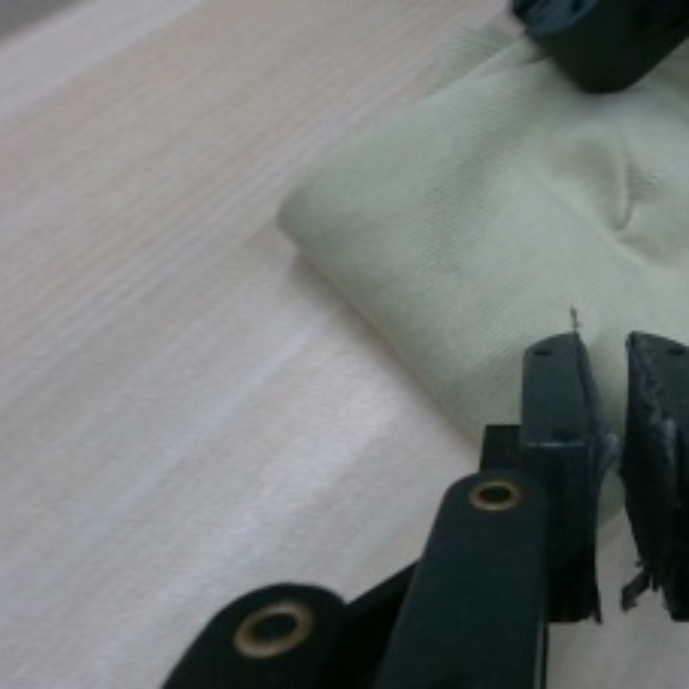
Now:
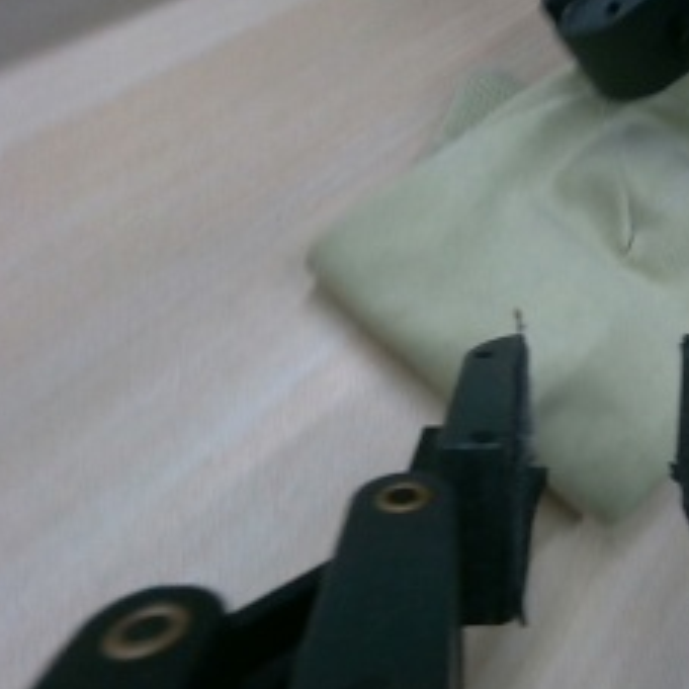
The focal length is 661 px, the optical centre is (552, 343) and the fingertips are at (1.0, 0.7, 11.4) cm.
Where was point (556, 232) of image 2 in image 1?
[546, 203]
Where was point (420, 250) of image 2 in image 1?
[396, 218]
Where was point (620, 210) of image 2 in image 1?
[617, 181]
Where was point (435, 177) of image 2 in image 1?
[418, 131]
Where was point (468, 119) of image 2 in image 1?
[456, 70]
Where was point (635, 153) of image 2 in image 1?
[636, 116]
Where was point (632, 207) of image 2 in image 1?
[631, 177]
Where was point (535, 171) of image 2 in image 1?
[526, 133]
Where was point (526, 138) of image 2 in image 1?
[519, 93]
